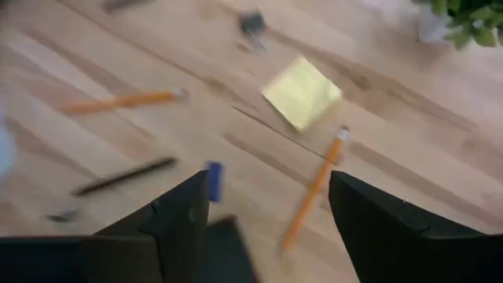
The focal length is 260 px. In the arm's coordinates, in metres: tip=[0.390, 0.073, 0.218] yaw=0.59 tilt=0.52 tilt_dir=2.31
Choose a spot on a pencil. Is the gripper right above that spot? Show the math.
Pencil: at (310, 199)
Going straight down, the gripper lands at: (273, 181)
Error right in the image: about 0.046 m
Error up in the image: about -0.023 m
Image right, in the arm's axes = (cos(yaw), sin(yaw)) = (cos(0.59), sin(0.59)) = (0.831, 0.556)
Image up, in the arm's axes = (-sin(yaw), cos(yaw)) = (-0.556, 0.831)
Move = error right * image right + error up * image up = 0.046 * (0.831, 0.556) + (-0.023) * (-0.556, 0.831) = (0.051, 0.006) m
Goal = tip + move = (0.390, 0.073) + (0.051, 0.006) = (0.441, 0.079) m
Distance to move = sqrt(0.051^2 + 0.006^2) = 0.051 m
Lined up (within 0.02 m)? 0.051 >= 0.02, so no
